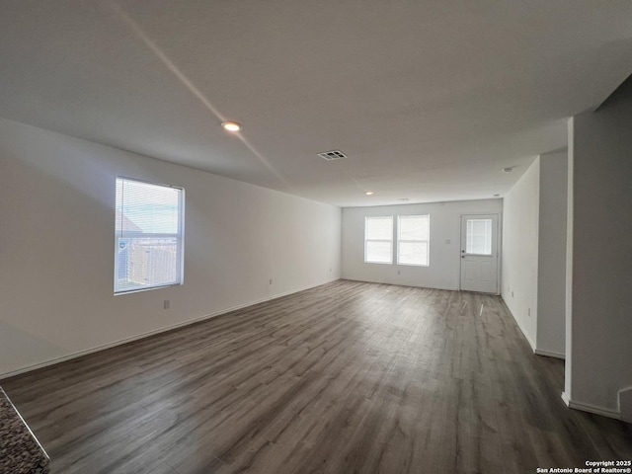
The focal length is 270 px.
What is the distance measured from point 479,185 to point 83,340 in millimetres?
6380

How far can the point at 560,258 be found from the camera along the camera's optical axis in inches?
124

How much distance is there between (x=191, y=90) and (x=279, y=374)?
2.60 m

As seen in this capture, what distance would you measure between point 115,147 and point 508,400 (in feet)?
15.9

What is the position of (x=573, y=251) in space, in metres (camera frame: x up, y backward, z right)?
(-0.12, -2.25, 2.15)

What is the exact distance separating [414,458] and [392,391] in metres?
0.74

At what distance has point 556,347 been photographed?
3.18 m

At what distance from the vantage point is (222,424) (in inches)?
77.6

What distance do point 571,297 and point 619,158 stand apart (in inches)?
46.6

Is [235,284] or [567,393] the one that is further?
[235,284]

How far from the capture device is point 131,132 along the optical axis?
2.77 m

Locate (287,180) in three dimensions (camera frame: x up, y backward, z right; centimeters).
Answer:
(102, -483, -50)

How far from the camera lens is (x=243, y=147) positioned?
3.13 m

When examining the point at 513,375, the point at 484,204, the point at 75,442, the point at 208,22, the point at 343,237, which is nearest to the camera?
the point at 208,22

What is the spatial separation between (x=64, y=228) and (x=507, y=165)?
5502 mm

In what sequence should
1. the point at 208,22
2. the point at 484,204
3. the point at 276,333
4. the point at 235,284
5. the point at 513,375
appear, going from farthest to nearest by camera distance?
the point at 484,204 > the point at 235,284 > the point at 276,333 > the point at 513,375 > the point at 208,22

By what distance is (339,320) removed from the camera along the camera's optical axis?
4473 mm

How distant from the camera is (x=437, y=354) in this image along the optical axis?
3213 millimetres

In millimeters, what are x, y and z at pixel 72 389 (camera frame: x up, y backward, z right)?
(-1337, -2361, -2133)

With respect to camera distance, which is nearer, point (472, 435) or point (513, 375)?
point (472, 435)

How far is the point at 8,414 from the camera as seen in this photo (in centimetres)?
62

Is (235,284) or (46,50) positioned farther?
(235,284)

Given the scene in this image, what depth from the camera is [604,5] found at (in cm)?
122
